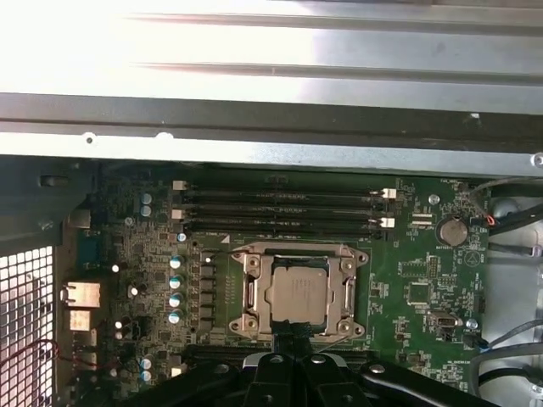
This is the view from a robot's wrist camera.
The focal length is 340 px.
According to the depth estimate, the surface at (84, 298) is 23 centimetres from the camera.
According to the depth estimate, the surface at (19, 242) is 19 centimetres from the camera.
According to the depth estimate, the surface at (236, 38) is 28 centimetres from the camera.
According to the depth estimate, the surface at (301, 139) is 10 centimetres from the camera.
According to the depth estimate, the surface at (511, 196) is 27 centimetres from the camera.
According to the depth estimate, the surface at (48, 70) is 28 centimetres from the camera.
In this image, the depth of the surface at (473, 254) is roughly 26 centimetres.
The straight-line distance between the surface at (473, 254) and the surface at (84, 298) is 29 centimetres.
